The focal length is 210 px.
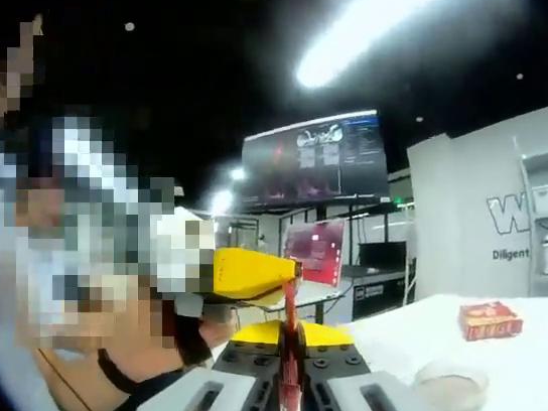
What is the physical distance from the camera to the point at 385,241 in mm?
3613

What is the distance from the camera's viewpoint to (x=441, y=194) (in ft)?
6.82

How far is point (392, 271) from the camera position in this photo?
89.49 inches

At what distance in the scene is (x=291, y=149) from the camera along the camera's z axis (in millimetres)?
822

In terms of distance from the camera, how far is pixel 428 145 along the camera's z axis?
231.6cm

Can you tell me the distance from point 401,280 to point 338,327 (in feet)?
7.45

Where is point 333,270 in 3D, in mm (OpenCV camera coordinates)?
(189, 205, 634)

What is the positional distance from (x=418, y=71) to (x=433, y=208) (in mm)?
1689

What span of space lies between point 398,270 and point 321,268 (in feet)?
7.37

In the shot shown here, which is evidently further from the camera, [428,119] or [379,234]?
[379,234]

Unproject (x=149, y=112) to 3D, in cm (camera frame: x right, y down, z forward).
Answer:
(-173.2, -130.7, 237.9)

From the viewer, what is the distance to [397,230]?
339.3 cm

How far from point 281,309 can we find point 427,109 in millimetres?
2705

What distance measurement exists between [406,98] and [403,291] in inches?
93.98

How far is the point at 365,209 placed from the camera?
430.4 centimetres

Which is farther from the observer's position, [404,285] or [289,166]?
[404,285]

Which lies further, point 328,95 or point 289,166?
point 328,95

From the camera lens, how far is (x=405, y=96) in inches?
72.03

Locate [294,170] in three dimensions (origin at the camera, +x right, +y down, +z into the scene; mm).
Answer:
(77, -132, 799)

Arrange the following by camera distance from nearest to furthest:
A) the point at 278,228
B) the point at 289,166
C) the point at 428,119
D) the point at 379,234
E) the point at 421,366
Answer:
1. the point at 421,366
2. the point at 289,166
3. the point at 428,119
4. the point at 379,234
5. the point at 278,228

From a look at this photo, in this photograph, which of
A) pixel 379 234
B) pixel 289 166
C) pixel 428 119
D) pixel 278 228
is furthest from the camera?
pixel 278 228

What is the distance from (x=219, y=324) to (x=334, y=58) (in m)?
1.85

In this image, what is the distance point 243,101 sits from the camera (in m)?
2.35
